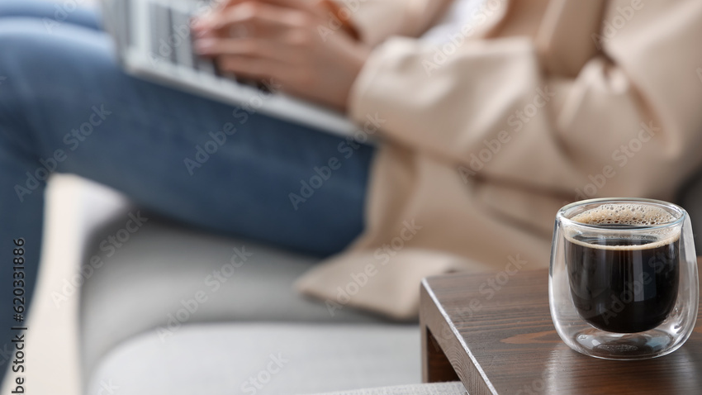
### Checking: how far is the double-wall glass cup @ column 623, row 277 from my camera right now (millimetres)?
694

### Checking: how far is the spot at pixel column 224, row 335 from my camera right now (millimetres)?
976

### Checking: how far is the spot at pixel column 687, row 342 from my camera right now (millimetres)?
717

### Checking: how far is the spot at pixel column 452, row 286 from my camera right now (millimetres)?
772

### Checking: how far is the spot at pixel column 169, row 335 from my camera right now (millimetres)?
975

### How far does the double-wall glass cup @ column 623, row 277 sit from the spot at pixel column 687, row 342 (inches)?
2.4

